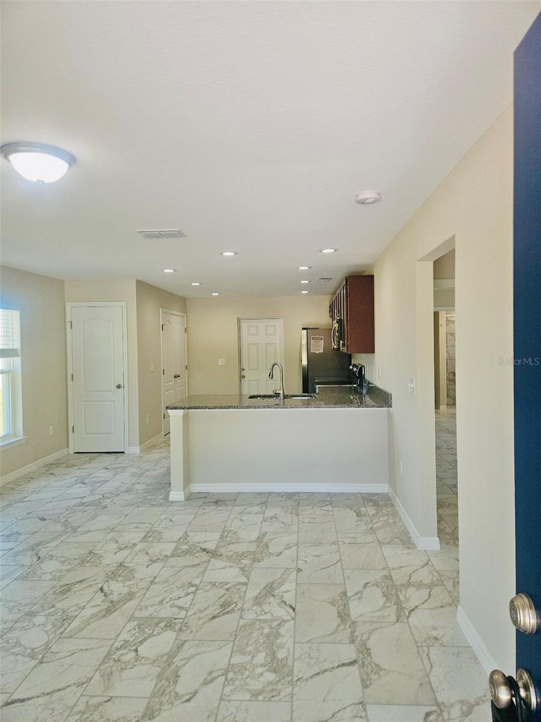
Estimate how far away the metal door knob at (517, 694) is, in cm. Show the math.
Opposite edges: (490, 697), (540, 697)
Physical size ≈ 8.7 cm
Apparent size = 540 - 490 = 50 px
Focal length ≈ 480 px
Distance from the camera = focal length · physical size / apparent size = 480 · 8.7 / 50 = 83.5 cm
